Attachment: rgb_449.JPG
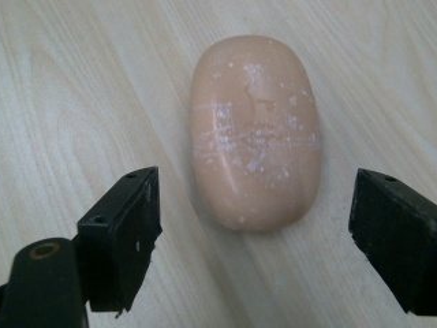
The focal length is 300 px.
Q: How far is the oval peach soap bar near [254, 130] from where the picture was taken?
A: About 4.9 inches
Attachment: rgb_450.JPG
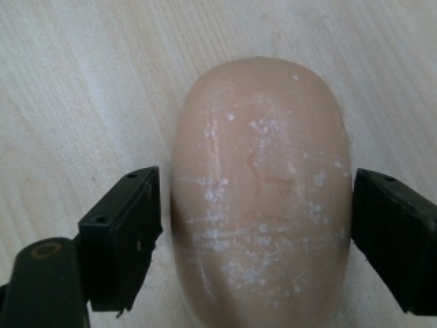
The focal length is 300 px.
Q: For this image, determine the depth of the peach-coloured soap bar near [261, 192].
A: About 3.4 inches
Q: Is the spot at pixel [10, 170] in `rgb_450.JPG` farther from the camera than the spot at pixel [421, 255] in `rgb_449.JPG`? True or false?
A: True
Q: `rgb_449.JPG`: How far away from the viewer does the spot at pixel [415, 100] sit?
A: About 6.2 inches
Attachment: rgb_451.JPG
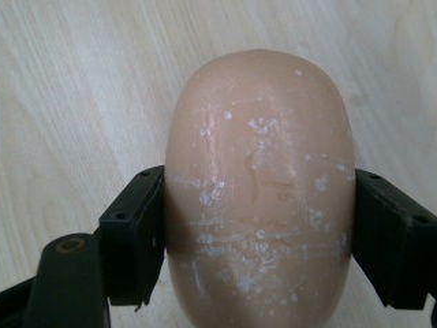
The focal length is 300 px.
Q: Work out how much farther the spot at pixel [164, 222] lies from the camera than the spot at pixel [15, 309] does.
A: About 0.9 inches
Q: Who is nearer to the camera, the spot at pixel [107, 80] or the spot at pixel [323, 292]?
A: The spot at pixel [323, 292]
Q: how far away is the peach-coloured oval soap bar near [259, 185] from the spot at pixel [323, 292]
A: About 1.3 inches
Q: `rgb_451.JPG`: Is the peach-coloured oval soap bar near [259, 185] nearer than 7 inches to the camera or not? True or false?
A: True
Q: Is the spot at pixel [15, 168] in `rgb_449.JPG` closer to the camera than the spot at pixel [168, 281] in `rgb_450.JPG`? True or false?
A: False
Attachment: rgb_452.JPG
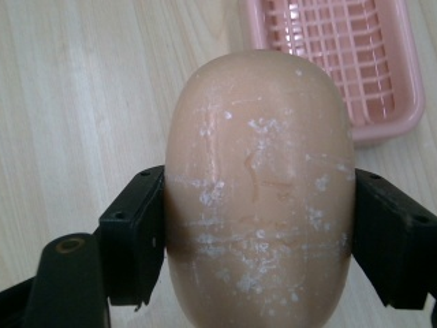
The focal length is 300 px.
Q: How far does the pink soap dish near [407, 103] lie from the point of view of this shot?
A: About 6.1 inches
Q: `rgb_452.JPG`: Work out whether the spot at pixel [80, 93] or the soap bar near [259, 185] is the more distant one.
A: The spot at pixel [80, 93]
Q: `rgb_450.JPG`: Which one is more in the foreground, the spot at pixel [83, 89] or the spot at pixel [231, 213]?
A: The spot at pixel [231, 213]
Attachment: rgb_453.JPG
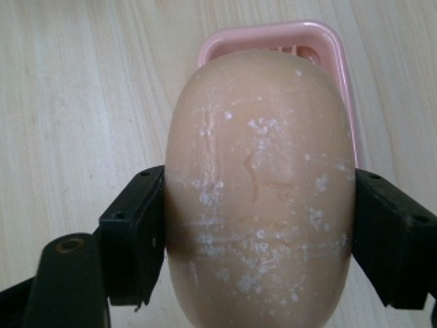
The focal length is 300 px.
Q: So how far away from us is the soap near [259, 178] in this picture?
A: About 2.8 inches
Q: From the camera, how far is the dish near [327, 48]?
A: About 6.7 inches
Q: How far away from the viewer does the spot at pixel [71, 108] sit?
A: About 8.2 inches
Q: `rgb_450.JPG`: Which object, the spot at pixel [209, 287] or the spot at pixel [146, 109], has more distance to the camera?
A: The spot at pixel [146, 109]
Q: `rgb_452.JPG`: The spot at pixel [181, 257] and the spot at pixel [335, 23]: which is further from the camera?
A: The spot at pixel [335, 23]
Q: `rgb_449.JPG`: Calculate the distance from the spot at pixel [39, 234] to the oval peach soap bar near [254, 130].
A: About 4.3 inches
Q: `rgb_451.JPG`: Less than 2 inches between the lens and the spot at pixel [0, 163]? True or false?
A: False
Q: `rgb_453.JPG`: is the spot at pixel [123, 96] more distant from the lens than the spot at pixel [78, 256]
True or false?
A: True
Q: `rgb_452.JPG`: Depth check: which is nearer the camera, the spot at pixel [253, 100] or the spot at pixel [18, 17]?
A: The spot at pixel [253, 100]
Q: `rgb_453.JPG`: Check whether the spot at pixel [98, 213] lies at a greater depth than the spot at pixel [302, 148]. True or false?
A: True
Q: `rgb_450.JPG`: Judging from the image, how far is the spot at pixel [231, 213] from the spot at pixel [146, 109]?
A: About 2.1 inches
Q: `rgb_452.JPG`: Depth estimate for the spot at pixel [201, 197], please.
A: About 2.9 inches
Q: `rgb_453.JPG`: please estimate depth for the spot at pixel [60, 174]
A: About 8.0 inches
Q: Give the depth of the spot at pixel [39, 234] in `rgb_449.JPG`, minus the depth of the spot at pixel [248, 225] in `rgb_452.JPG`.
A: 2.6 inches
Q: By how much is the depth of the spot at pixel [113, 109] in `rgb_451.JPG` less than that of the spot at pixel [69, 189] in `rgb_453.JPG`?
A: 2.7 inches
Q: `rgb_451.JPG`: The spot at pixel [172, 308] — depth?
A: About 5.1 inches
